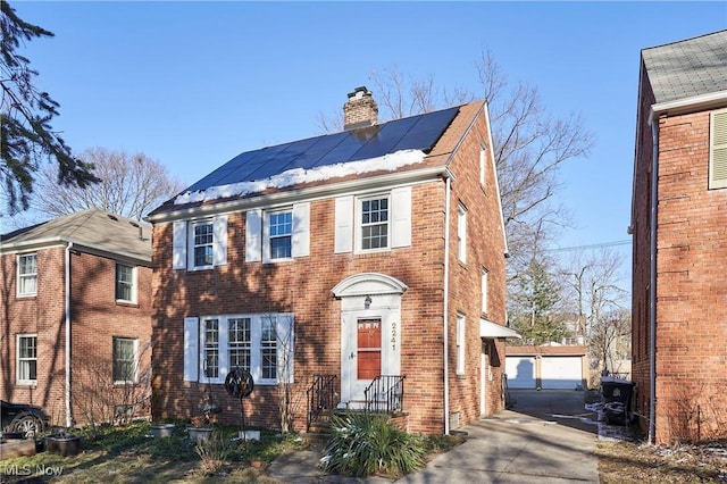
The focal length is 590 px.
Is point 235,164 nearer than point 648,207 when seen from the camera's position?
No

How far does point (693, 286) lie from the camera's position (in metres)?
10.1

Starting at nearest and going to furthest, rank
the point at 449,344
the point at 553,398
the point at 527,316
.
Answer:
the point at 449,344 < the point at 553,398 < the point at 527,316

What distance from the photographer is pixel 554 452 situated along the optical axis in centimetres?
1041

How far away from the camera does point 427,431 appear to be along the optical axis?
1173 cm

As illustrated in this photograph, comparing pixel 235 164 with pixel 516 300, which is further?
pixel 516 300

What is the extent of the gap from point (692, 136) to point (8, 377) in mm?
19172

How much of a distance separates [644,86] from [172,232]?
490 inches

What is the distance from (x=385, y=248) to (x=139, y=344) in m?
11.0

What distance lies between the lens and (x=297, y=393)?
13383mm

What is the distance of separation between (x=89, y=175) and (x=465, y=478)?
8.31 meters

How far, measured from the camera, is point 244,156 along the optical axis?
18906mm

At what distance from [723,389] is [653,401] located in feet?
3.56

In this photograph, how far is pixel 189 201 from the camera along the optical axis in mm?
16047

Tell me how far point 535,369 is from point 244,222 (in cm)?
2281

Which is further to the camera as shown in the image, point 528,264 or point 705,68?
point 528,264

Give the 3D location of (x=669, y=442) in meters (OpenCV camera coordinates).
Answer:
(5.18, 3.39, 9.93)

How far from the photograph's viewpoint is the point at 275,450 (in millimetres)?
11031

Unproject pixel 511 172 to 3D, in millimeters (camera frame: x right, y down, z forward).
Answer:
(7032, -3314, 27844)

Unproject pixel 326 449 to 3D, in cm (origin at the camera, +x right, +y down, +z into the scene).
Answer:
(-63, 352, 998)

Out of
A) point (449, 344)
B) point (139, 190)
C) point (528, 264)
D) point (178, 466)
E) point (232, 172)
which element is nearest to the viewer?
point (178, 466)

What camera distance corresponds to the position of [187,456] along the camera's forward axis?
1063cm

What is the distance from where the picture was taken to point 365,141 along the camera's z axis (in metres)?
15.8
